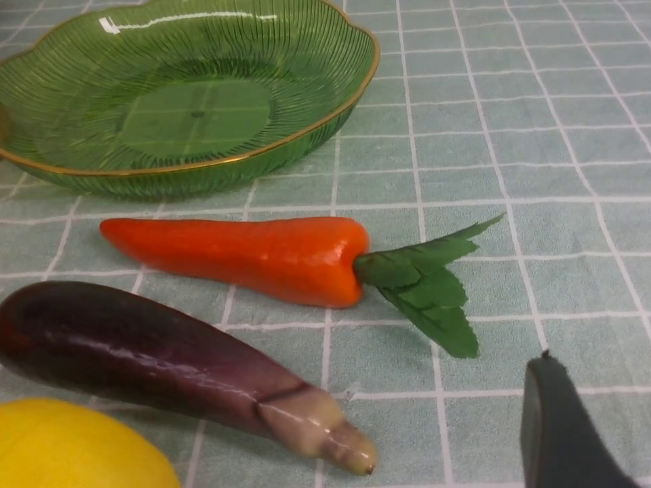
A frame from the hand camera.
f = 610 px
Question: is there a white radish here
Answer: Nope.

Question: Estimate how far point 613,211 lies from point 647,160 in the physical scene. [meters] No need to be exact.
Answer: 0.06 metres.

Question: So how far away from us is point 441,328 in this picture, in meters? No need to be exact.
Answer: 0.25 metres.

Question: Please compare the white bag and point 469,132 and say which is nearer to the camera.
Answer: I can't answer that: there isn't a white bag in the photo.

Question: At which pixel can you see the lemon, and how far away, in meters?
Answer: 44,447, 0.18 metres

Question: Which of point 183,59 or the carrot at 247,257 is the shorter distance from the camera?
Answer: The carrot at 247,257.

